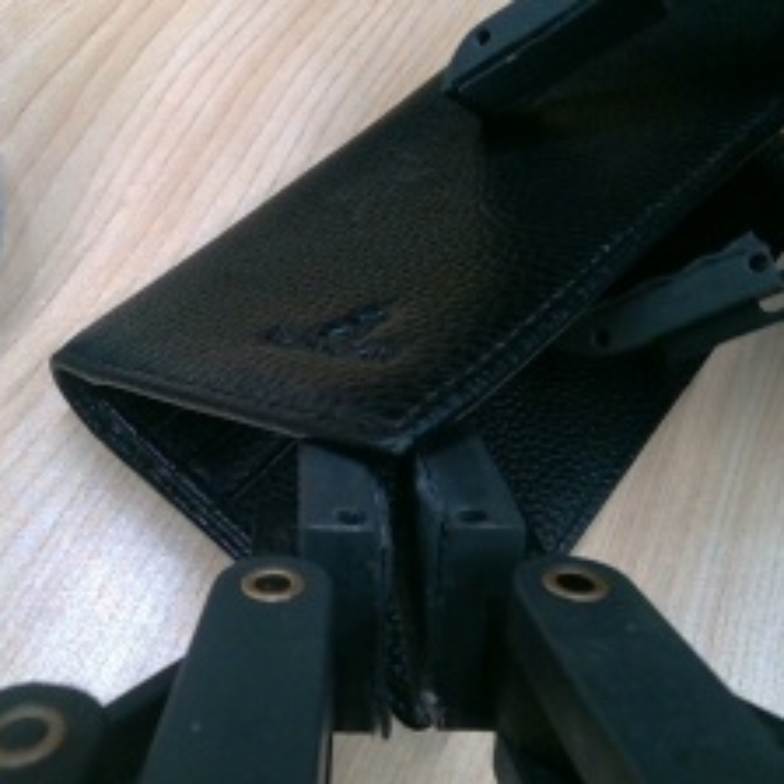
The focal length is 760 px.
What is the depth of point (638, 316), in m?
0.137
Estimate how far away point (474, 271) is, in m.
0.110
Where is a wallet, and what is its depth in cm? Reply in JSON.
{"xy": [348, 330], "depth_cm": 10.7}
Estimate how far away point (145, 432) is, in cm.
13.4
